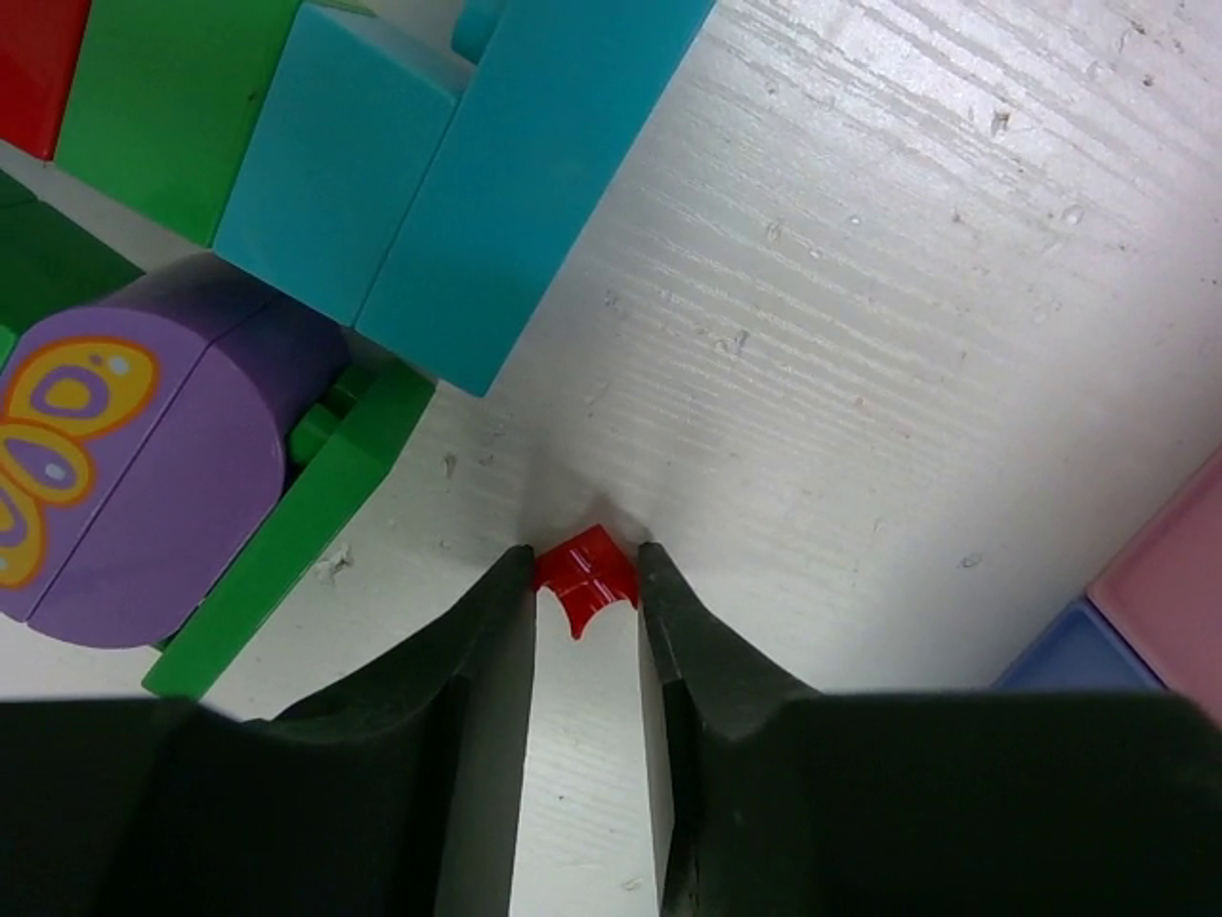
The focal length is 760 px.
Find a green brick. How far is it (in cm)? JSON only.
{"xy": [172, 81], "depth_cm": 8.4}
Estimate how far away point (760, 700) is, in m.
0.07
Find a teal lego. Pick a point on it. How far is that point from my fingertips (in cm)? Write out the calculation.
Where the fingertips would meet: at (588, 561), depth ~ 14.9 cm
Teal lego: at (363, 100), depth ~ 8.5 cm
Ahead = object depth - fingertip depth = 8.5 - 14.9 = -6.4 cm
Right of the fingertips ~ -2.3 cm
Down from the fingertips ~ -6.0 cm
Straight-line distance = sqrt(ahead**2 + right**2 + down**2) = sqrt((-6.4)**2 + (-2.3)**2 + (-6.0)**2) = 9.1 cm
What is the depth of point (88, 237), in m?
0.12
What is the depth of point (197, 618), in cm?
12.0
